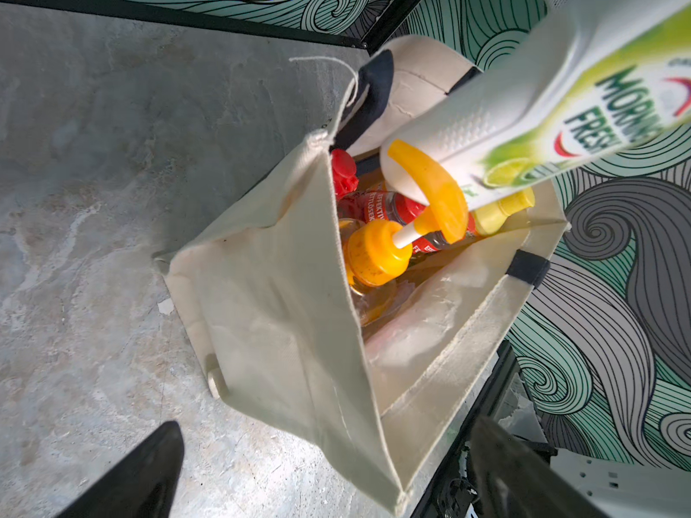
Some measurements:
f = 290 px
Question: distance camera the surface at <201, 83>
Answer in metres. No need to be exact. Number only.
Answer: 0.37

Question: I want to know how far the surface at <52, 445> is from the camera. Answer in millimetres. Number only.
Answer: 211

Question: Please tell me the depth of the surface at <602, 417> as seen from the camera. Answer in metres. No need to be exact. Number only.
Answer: 0.66

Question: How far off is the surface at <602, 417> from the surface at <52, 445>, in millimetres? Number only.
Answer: 918

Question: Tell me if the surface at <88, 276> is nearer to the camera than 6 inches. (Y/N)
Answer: N

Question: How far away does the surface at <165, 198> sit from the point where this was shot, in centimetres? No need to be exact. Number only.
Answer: 31

